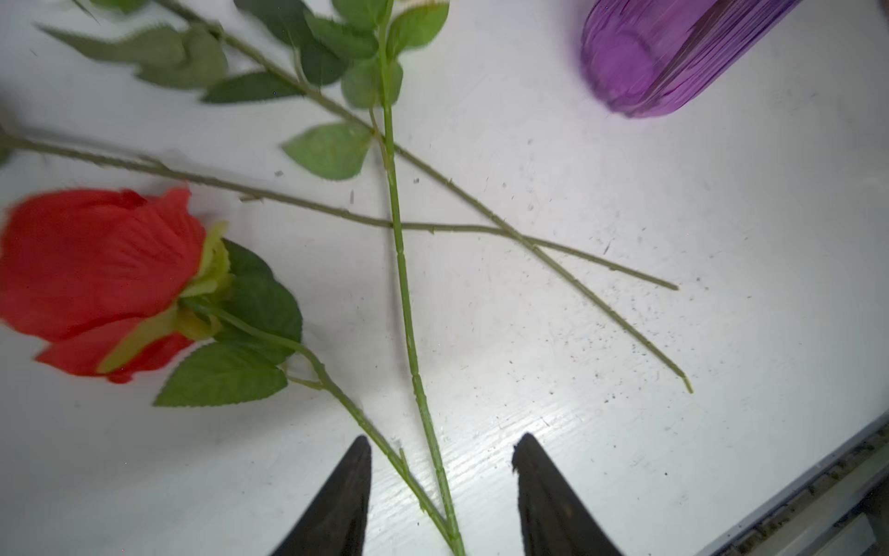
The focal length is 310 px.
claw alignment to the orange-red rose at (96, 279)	13.6 centimeters left; 2.9 centimeters up
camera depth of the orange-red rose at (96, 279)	12.4 centimeters
